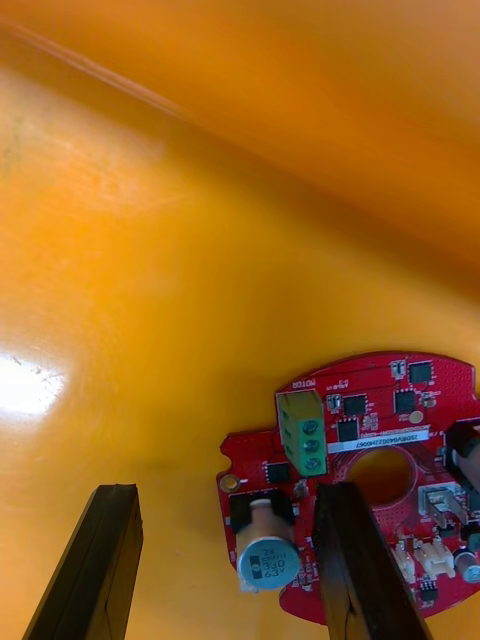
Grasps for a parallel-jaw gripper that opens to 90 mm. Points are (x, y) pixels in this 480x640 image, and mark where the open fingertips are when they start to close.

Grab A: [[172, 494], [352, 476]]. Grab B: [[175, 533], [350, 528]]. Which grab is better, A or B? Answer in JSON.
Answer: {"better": "B", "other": "slips"}

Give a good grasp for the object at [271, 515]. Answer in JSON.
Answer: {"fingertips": [[194, 529], [331, 522]]}

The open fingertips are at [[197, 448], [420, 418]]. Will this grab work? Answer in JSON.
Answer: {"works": true}

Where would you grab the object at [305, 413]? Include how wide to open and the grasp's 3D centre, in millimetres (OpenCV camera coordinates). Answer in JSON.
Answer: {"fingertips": [[218, 451], [385, 397]], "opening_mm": 46, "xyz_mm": [18, 30, 103]}

